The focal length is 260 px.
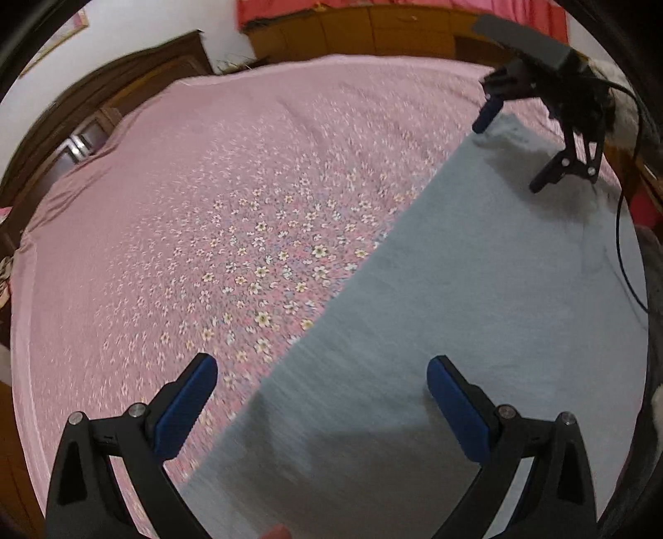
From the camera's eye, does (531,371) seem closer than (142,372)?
Yes

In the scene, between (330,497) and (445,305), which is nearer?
(330,497)

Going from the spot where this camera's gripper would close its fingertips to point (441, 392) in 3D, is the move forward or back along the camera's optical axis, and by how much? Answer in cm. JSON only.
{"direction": "back", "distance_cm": 3.7}

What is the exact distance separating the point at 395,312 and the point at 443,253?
0.210ft

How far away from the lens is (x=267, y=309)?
0.193 meters

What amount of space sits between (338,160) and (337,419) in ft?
0.855

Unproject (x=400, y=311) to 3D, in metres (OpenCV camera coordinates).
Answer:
(0.055, 0.020, 0.169)

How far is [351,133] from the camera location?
30.1cm

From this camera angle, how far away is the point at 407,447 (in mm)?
123

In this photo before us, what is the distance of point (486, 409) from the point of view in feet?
0.208

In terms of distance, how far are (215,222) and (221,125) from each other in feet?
1.115

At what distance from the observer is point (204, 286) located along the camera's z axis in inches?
8.61

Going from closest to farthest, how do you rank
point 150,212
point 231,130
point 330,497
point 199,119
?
1. point 330,497
2. point 150,212
3. point 231,130
4. point 199,119

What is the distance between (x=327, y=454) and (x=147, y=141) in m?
0.935

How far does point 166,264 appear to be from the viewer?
0.812 ft

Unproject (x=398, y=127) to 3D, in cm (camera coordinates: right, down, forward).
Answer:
(10.8, -21.2, 29.1)

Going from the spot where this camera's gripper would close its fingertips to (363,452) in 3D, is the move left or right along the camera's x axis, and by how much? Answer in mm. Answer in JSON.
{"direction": "right", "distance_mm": 26}

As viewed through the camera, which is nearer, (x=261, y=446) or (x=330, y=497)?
(x=330, y=497)

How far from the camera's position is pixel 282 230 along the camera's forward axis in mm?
232

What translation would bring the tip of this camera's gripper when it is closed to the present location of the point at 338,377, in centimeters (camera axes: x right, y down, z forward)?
(1.2, 2.6, 2.5)

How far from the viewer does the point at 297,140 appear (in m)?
0.320

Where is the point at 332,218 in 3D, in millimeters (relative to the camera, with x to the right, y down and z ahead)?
(11, -58, 227)

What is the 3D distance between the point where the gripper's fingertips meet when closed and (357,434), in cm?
6.2

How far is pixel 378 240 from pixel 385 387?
11.5cm

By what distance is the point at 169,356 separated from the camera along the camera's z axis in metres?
0.188

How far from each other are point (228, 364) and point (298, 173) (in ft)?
0.709

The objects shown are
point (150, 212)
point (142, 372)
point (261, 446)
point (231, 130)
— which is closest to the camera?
point (261, 446)
